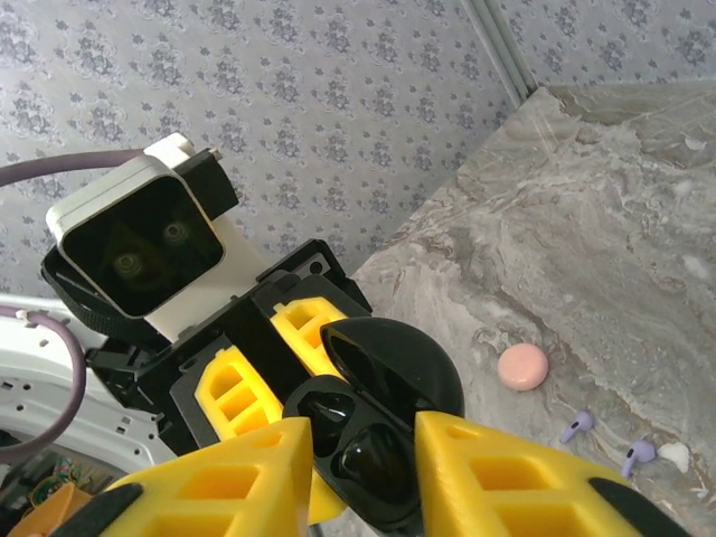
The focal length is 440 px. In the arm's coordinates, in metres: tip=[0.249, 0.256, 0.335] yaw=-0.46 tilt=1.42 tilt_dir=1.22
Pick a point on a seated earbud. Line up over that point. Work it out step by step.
Seated earbud: pixel (378, 464)
Where the gripper would land: (379, 446)
Error right in the picture ~ -0.002 m
Error up in the picture ~ -0.003 m
Picture right, in the arm's axes = (cos(yaw), sin(yaw)) = (cos(-0.46), sin(-0.46)) = (0.896, -0.444)
Picture up, in the arm's axes = (-sin(yaw), cos(yaw)) = (0.444, 0.896)
Move = error right * picture right + error up * picture up = -0.002 * (0.896, -0.444) + (-0.003) * (0.444, 0.896) = (-0.003, -0.002) m
Target = tip + move = (0.249, 0.256) + (-0.003, -0.002) = (0.246, 0.254) m
Length of the move = sqrt((-0.003)**2 + (-0.002)**2) = 0.004 m
Lined up already (within 0.02 m)? 0.004 < 0.02, so yes
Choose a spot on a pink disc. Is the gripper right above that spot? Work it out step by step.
Pink disc: pixel (523, 367)
Where the gripper would land: (379, 446)
Error right in the picture ~ -0.014 m (measured in the arm's xy plane; from this camera angle, the point appears right of the landing spot)
Error up in the picture ~ 0.231 m
Picture right, in the arm's axes = (cos(yaw), sin(yaw)) = (cos(-0.46), sin(-0.46)) = (0.896, -0.444)
Picture up, in the arm's axes = (-sin(yaw), cos(yaw)) = (0.444, 0.896)
Move = error right * picture right + error up * picture up = -0.014 * (0.896, -0.444) + 0.231 * (0.444, 0.896) = (0.090, 0.213) m
Target = tip + move = (0.249, 0.256) + (0.090, 0.213) = (0.339, 0.469) m
Length of the move = sqrt(0.090**2 + 0.213**2) = 0.231 m
Lined up (within 0.02 m)? 0.231 >= 0.02, so no
